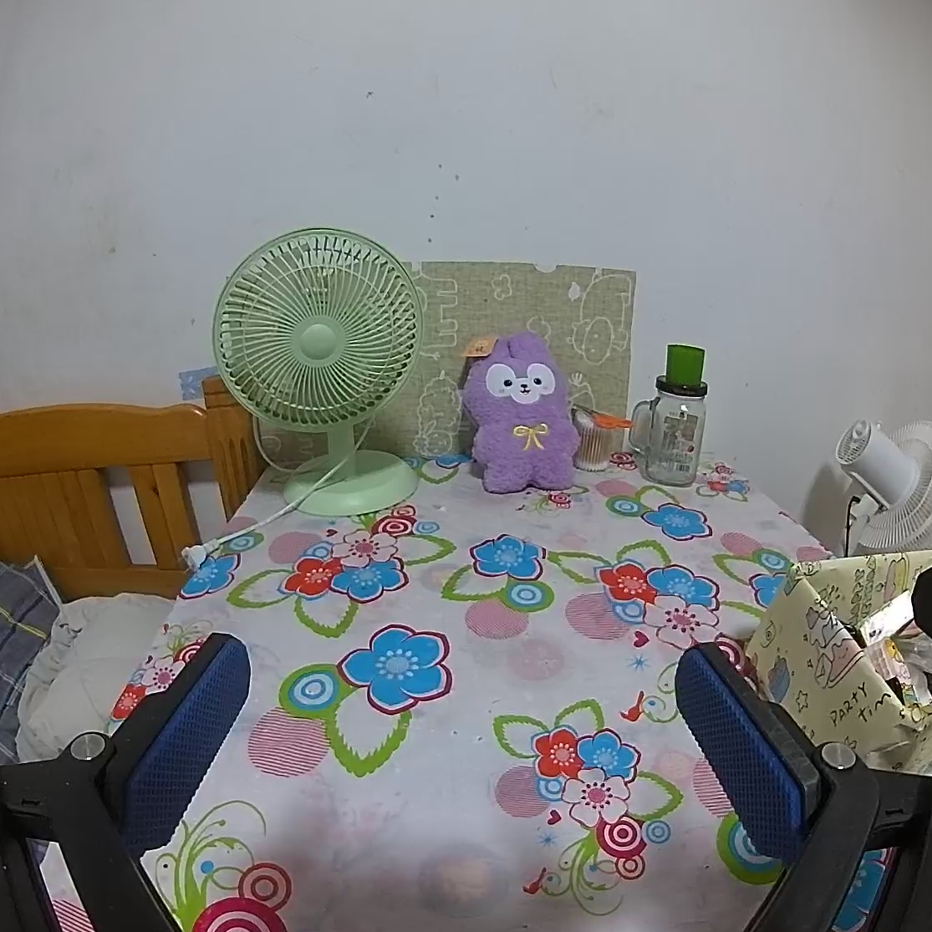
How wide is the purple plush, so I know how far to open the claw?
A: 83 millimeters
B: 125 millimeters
B: 125 millimeters
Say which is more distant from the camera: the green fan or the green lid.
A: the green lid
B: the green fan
A: the green lid
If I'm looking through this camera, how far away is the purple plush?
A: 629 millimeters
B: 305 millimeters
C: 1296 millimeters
A: 629 millimeters
